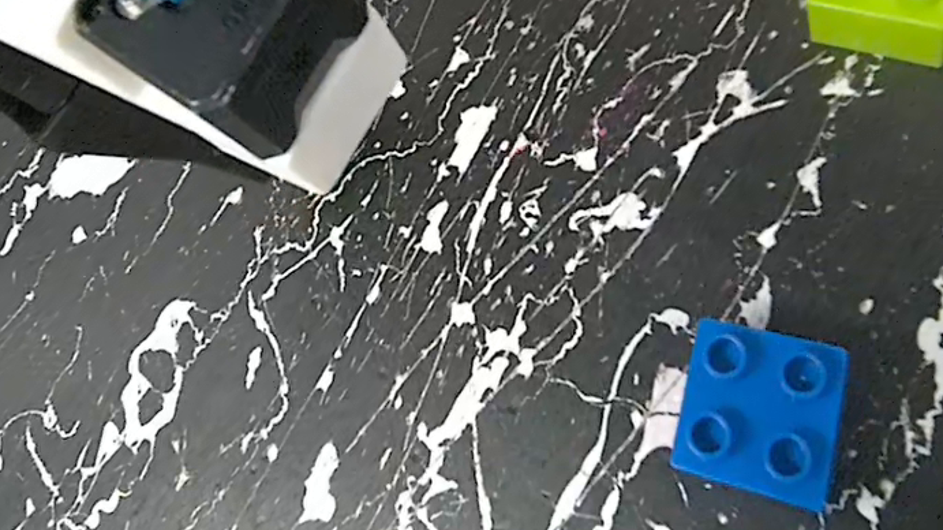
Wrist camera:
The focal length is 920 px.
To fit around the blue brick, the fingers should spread 31 mm.
